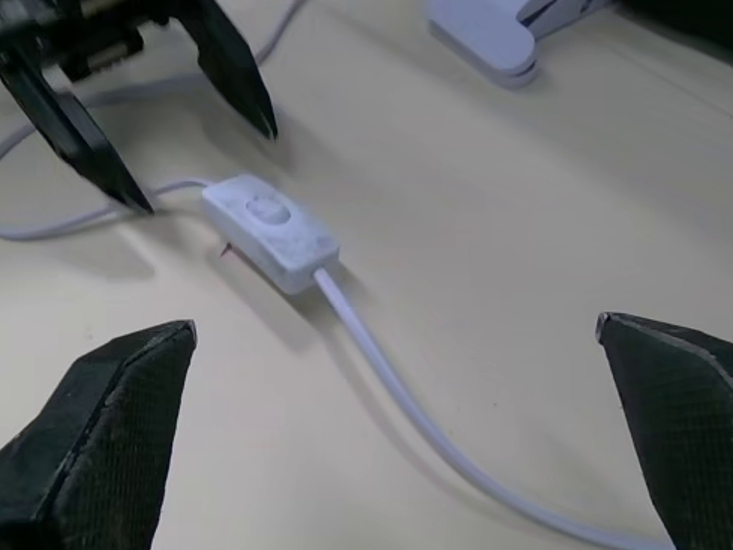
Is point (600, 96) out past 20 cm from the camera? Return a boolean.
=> true
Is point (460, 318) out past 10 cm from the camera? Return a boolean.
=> true
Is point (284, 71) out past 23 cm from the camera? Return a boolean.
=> true
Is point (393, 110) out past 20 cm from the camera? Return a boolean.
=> true
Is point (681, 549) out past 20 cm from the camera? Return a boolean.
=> false
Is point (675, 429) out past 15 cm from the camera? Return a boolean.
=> false
